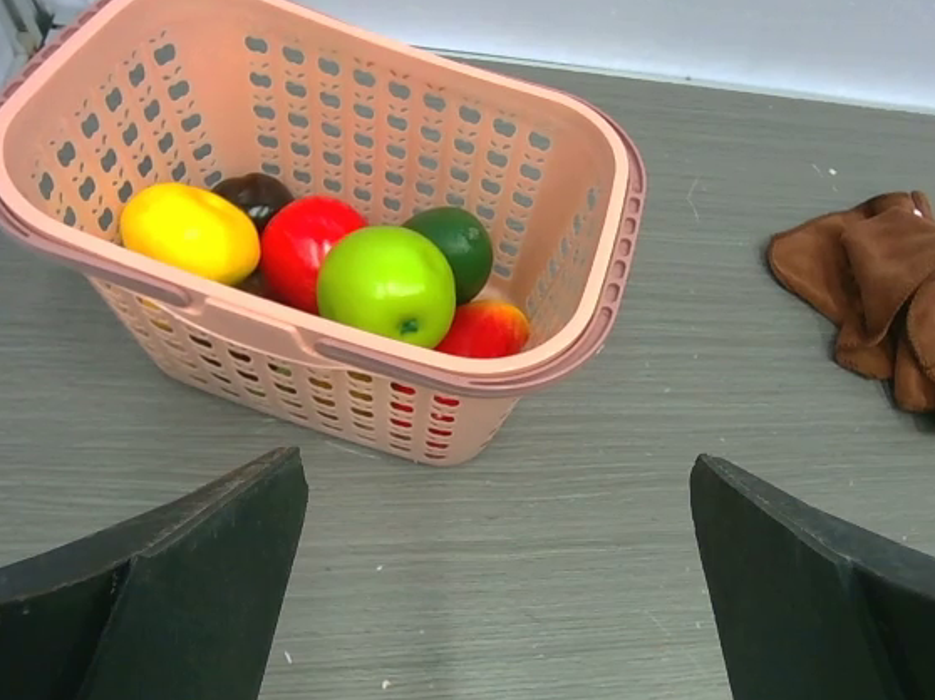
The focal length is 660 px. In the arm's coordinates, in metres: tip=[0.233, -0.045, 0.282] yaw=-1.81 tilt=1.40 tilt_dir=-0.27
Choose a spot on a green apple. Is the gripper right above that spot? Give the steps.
Green apple: at (384, 282)
Where the gripper would land: (417, 643)
Offset right in the picture ≈ -0.038 m
Offset up in the picture ≈ 0.163 m
Picture right, in the arm's axes = (cos(yaw), sin(yaw)) = (cos(-1.81), sin(-1.81)) = (-0.237, -0.972)
Picture up, in the arm's axes = (-sin(yaw), cos(yaw)) = (0.972, -0.237)
Move = offset right × picture right + offset up × picture up = -0.038 × (-0.237, -0.972) + 0.163 × (0.972, -0.237) = (0.167, -0.002) m
Target = tip + move = (0.233, -0.045) + (0.167, -0.002) = (0.400, -0.047) m
Distance to move = √(0.167² + (-0.002)²) = 0.167 m
Lined up (within 0.02 m)? 0.167 ≥ 0.02, so no
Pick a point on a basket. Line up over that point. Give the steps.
Basket: at (195, 84)
Where the gripper would land: (417, 643)
Offset right in the picture ≈ -0.166 m
Offset up in the picture ≈ 0.298 m
Picture right, in the arm's axes = (cos(yaw), sin(yaw)) = (cos(-1.81), sin(-1.81)) = (-0.237, -0.972)
Picture up, in the arm's axes = (-sin(yaw), cos(yaw)) = (0.972, -0.237)
Move = offset right × picture right + offset up × picture up = -0.166 × (-0.237, -0.972) + 0.298 × (0.972, -0.237) = (0.329, 0.091) m
Target = tip + move = (0.233, -0.045) + (0.329, 0.091) = (0.562, 0.046) m
Distance to move = √(0.329² + 0.091²) = 0.341 m
Lined up to begin with (within 0.02 m)? 0.341 ≥ 0.02, so no
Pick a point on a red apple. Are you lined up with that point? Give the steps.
Red apple: at (299, 236)
Where the gripper would land: (417, 643)
Offset right in the picture ≈ -0.095 m
Offset up in the picture ≈ 0.220 m
Picture right, in the arm's axes = (cos(yaw), sin(yaw)) = (cos(-1.81), sin(-1.81)) = (-0.237, -0.972)
Picture up, in the arm's axes = (-sin(yaw), cos(yaw)) = (0.972, -0.237)
Move = offset right × picture right + offset up × picture up = -0.095 × (-0.237, -0.972) + 0.220 × (0.972, -0.237) = (0.236, 0.040) m
Target = tip + move = (0.233, -0.045) + (0.236, 0.040) = (0.469, -0.005) m
Distance to move = √(0.236² + 0.040²) = 0.239 m
Lined up (within 0.02 m)? 0.239 ≥ 0.02, so no
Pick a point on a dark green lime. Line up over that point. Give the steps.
Dark green lime: at (451, 228)
Where the gripper would land: (417, 643)
Offset right in the picture ≈ -0.003 m
Offset up in the picture ≈ 0.231 m
Picture right, in the arm's axes = (cos(yaw), sin(yaw)) = (cos(-1.81), sin(-1.81)) = (-0.237, -0.972)
Picture up, in the arm's axes = (-sin(yaw), cos(yaw)) = (0.972, -0.237)
Move = offset right × picture right + offset up × picture up = -0.003 × (-0.237, -0.972) + 0.231 × (0.972, -0.237) = (0.225, -0.052) m
Target = tip + move = (0.233, -0.045) + (0.225, -0.052) = (0.458, -0.097) m
Distance to move = √(0.225² + (-0.052)²) = 0.231 m
Lined up to begin with (within 0.02 m)? 0.231 ≥ 0.02, so no
